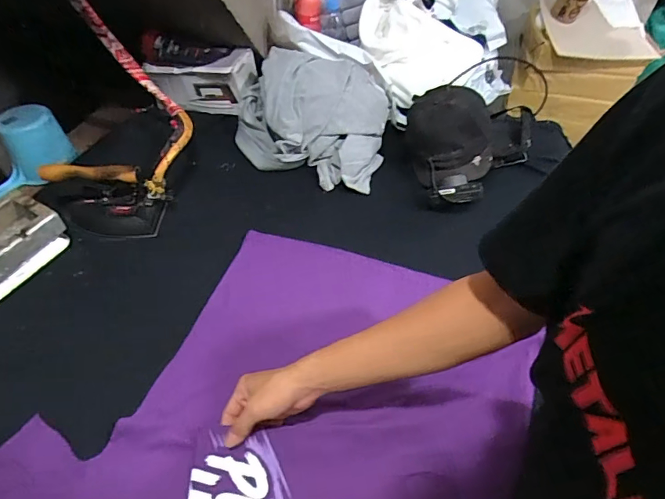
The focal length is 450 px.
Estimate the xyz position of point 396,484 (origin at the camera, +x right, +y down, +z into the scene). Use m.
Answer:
(0.080, 0.291, 0.557)

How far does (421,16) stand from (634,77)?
0.777 m

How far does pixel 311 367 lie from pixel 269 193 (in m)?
0.470

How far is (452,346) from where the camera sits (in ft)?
1.625

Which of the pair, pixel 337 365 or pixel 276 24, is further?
pixel 276 24

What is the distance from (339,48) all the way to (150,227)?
22.68 inches

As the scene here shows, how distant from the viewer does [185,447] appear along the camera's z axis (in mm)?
585

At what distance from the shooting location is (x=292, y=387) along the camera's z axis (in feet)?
1.767

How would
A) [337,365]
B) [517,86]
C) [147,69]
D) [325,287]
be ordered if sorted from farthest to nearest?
[517,86], [147,69], [325,287], [337,365]

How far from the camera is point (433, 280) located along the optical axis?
0.736 m

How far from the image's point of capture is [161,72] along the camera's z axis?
99.9 centimetres

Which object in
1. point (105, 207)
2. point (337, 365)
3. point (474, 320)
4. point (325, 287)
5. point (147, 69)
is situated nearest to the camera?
point (474, 320)

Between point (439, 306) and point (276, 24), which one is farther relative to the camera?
point (276, 24)

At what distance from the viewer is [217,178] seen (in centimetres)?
94.4

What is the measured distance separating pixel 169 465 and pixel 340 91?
0.736 m

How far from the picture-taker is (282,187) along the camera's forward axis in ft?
3.035

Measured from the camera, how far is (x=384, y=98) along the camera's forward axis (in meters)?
1.013

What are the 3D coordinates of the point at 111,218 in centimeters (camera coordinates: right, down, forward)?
(-41.6, -5.9, 83.9)

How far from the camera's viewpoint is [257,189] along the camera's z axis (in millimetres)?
926

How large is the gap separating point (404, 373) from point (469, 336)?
0.088 metres

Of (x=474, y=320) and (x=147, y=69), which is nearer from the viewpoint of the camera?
(x=474, y=320)

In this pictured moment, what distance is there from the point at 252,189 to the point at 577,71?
1062mm

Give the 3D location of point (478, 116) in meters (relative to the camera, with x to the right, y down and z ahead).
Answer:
(0.290, -0.264, 0.886)
